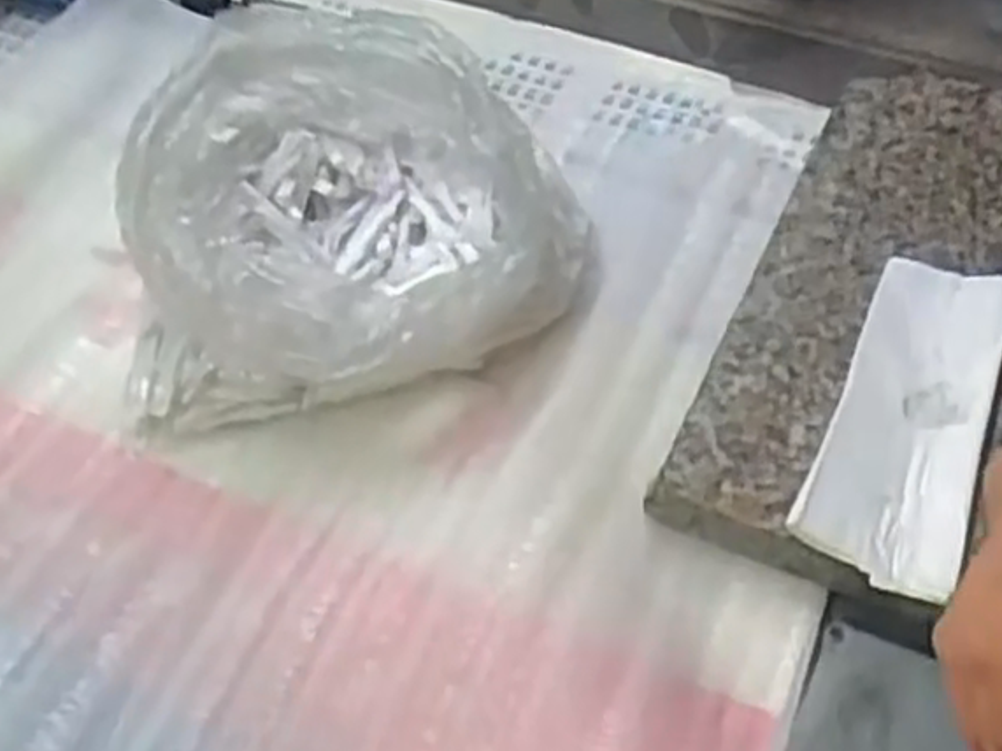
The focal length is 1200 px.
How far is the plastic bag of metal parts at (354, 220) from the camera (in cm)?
45.7
